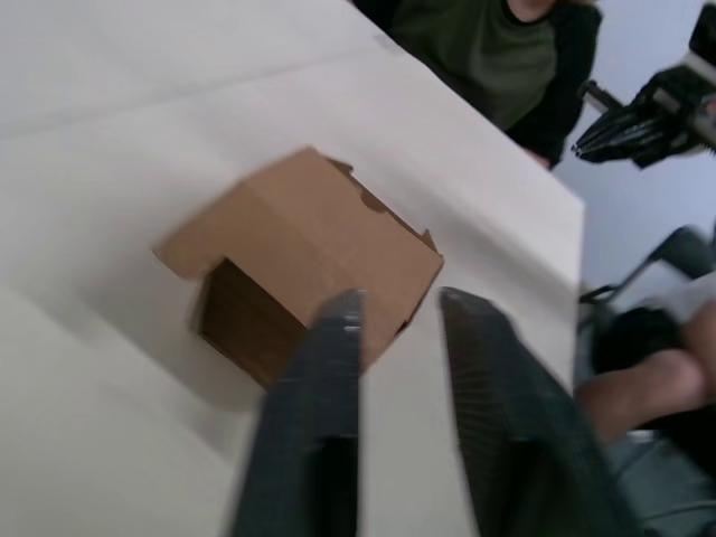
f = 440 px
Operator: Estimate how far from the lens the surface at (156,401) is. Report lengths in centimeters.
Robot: 18.6
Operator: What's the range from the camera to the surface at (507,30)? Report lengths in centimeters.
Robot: 84.8
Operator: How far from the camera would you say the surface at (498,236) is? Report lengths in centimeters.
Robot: 44.5
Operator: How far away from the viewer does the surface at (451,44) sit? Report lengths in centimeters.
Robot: 87.0
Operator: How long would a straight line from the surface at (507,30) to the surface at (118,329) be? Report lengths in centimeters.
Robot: 90.6
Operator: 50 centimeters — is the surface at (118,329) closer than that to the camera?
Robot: Yes
